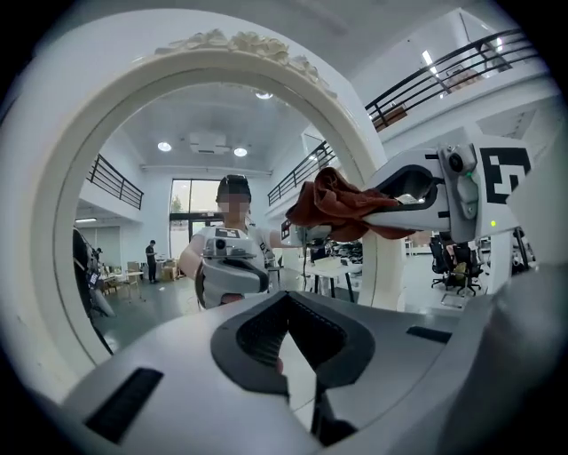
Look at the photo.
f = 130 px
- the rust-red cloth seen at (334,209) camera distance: 14 centimeters
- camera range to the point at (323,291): 280 centimeters
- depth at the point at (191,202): 546 centimeters
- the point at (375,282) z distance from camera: 21 centimeters
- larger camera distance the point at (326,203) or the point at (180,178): The point at (180,178)
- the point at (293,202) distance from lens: 486 centimeters
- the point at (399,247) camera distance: 20 centimeters
